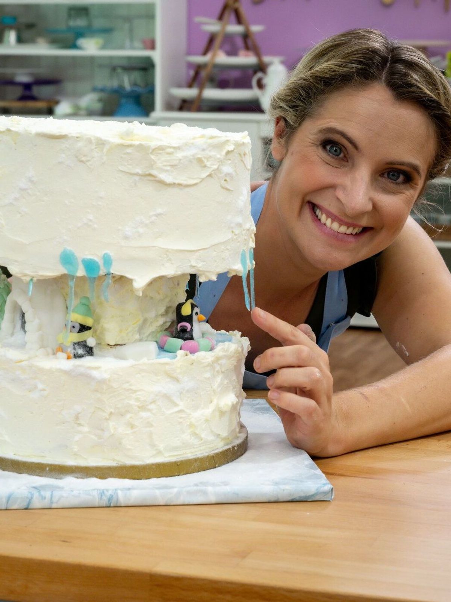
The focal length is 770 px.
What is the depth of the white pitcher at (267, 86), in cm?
404.3
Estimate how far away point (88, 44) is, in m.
4.27
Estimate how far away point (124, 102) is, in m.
4.34
